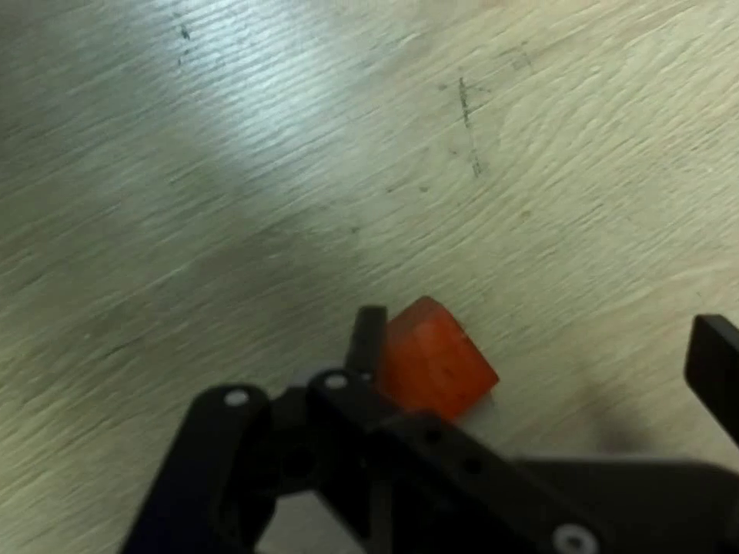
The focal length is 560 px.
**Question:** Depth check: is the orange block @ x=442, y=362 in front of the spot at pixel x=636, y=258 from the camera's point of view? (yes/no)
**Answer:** yes

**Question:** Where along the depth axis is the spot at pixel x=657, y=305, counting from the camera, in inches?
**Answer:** Somewhere near 10.8 in.

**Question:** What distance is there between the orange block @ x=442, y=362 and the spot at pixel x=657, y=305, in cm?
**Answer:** Straight line: 13.8 cm.

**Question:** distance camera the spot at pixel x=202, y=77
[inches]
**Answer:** Maybe 9.5 in.

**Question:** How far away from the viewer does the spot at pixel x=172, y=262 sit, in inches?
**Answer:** 9.7 in from the camera.

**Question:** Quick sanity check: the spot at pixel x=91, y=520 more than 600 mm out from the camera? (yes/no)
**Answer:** no

